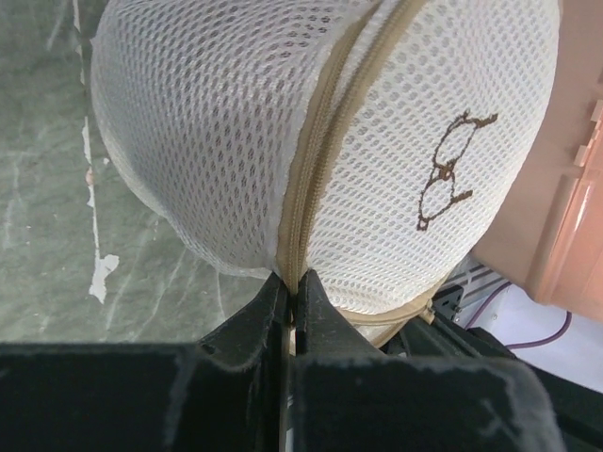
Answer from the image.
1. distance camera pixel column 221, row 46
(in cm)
I'd say 12.5 cm.
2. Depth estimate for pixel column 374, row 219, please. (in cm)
Maybe 14.9 cm.
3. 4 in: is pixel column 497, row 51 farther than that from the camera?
Yes
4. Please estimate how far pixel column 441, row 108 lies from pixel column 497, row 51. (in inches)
Estimated: 1.1 in.
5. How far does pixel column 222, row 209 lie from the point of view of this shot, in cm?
The depth is 14.0 cm.
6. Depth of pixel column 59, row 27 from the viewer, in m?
I'd estimate 0.192 m.
